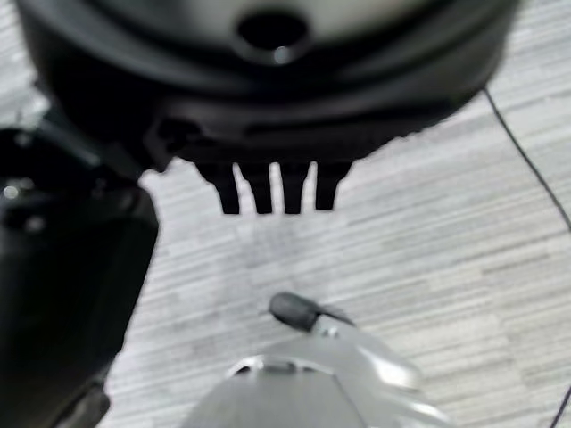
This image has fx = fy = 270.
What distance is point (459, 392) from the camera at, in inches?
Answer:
21.4 inches.
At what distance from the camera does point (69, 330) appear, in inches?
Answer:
2.5 inches.
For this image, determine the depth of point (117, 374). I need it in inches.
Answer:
25.2 inches.
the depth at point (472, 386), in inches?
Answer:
21.3 inches.
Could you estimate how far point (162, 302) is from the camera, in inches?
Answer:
25.0 inches.
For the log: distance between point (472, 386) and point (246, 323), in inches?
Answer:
18.9 inches.
